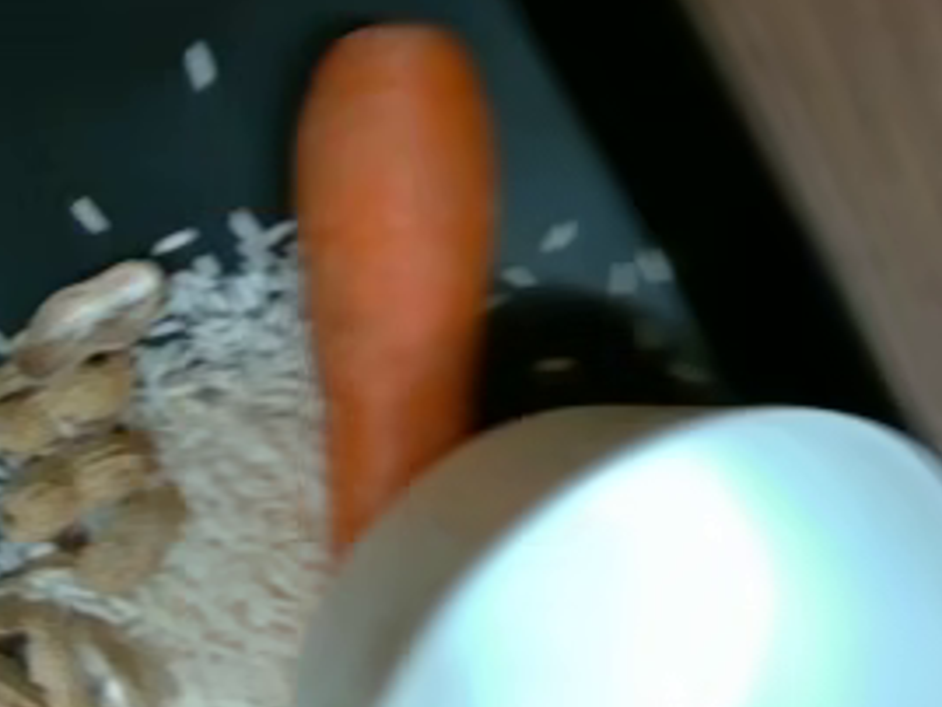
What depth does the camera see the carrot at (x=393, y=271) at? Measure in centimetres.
18.0 cm.

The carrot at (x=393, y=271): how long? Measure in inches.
2.9 in.

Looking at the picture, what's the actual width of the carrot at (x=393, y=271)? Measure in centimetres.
3.0 cm.

